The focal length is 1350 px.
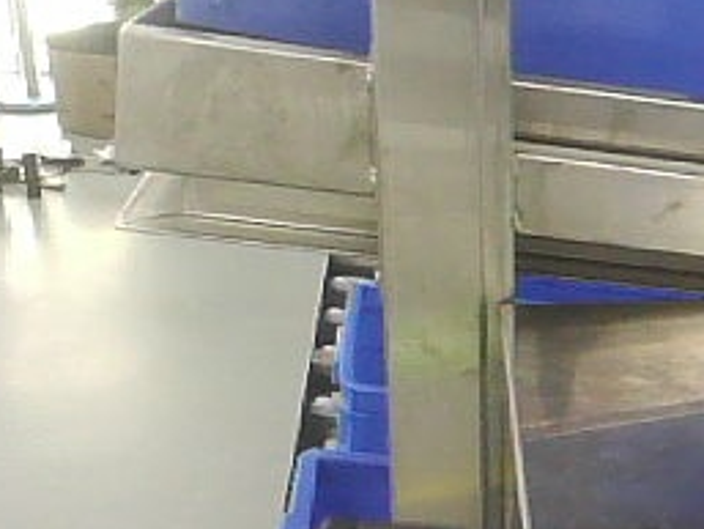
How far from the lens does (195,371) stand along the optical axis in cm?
235.9

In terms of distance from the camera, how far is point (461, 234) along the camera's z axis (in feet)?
2.032

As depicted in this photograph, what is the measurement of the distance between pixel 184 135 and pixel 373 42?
0.369 feet

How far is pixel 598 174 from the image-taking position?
0.622 metres

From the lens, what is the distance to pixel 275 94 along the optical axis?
0.649 meters

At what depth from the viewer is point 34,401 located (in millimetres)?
2259

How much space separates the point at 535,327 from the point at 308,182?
13.5 centimetres

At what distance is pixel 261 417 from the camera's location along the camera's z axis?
2182 mm

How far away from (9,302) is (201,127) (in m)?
2.150

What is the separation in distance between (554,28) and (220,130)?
0.615 ft

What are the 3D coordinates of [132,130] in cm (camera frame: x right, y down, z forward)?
(-10.3, -6.3, 65.2)

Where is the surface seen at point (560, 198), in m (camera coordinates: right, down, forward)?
(0.097, -0.031, 0.626)

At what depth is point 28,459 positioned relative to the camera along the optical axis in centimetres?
206.0

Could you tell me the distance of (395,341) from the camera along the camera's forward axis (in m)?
0.631

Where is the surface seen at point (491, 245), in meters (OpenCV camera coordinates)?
(0.064, -0.009, 0.622)

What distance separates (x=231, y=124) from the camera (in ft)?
2.142
